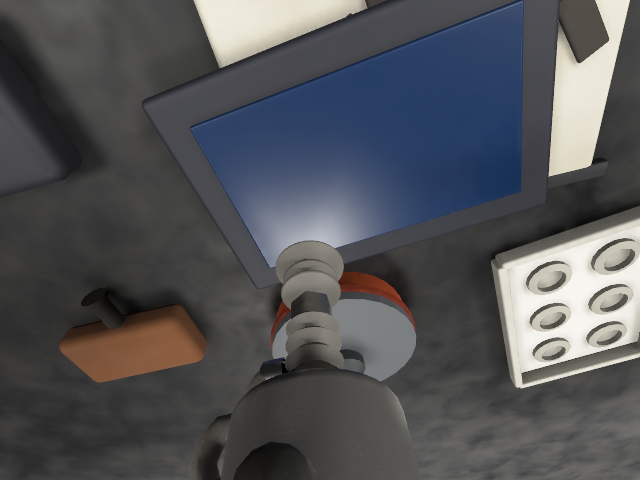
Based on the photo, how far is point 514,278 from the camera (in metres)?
0.290

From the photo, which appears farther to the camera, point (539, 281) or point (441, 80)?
point (539, 281)

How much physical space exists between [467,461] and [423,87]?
572 mm

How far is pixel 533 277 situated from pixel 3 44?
387mm

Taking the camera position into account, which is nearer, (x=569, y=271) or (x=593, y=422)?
(x=569, y=271)

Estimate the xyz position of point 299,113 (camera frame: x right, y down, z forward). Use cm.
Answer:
(-1.1, -6.9, 18.6)

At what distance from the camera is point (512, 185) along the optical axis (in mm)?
219

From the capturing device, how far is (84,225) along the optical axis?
0.804 feet

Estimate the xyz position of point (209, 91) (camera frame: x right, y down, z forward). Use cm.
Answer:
(-5.9, -7.9, 17.9)

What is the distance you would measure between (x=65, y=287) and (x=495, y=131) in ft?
1.105

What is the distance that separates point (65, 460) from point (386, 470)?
0.580m

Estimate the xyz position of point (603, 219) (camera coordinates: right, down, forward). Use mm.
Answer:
(217, -16, 259)

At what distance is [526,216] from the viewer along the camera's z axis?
263mm

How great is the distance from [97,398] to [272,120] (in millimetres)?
371

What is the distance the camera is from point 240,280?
0.932 ft

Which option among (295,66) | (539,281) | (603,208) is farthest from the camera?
(539,281)

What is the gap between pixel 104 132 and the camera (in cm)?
20.8

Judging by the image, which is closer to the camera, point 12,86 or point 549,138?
point 12,86

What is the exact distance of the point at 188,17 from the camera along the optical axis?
0.582 ft

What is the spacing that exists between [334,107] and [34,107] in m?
0.167

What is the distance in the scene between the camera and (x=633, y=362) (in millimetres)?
391

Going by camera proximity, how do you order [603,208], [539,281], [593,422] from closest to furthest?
[603,208], [539,281], [593,422]

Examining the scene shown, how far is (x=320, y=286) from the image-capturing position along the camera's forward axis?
0.109 metres
